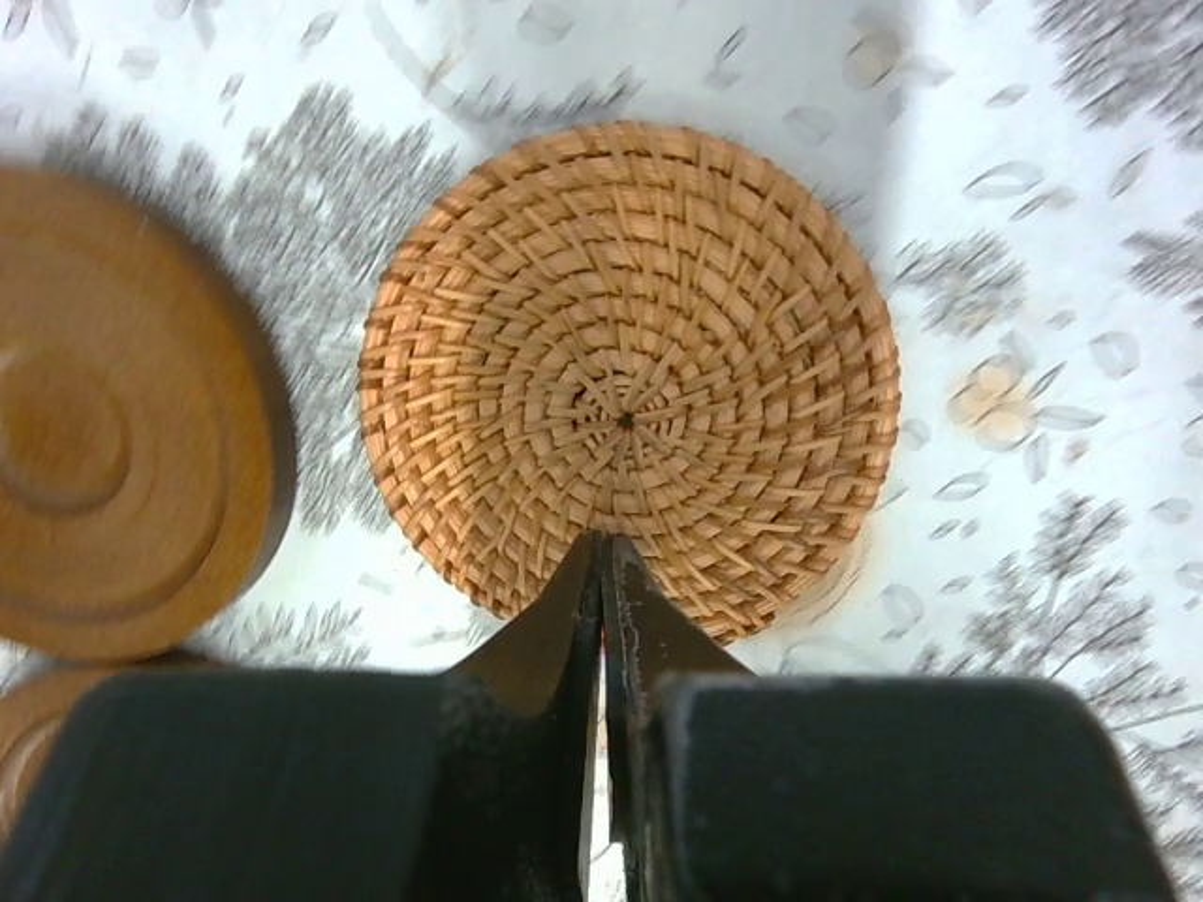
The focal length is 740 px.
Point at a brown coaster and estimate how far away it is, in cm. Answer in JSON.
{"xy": [147, 433], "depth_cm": 15.5}
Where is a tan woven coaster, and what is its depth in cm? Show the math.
Position in the image: (628, 333)
Endpoints: (364, 346), (897, 405)
Apparent size = sqrt((897 - 364)^2 + (405 - 346)^2) = 536 px
True size ≈ 10.4 cm
Distance from the camera = focal length * true size / apparent size = 740 * 10.4 / 536 = 14.4 cm
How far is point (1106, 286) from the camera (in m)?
0.133
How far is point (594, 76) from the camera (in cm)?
13.4
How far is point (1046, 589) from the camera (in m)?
0.149
